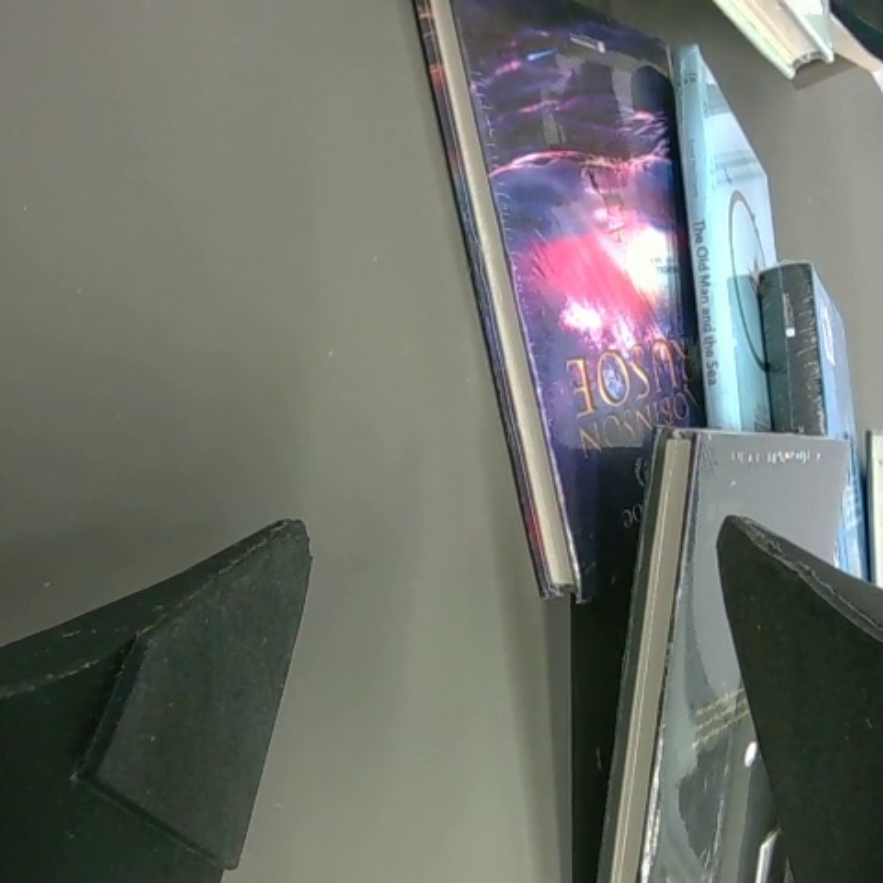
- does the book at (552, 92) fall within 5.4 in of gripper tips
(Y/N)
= N
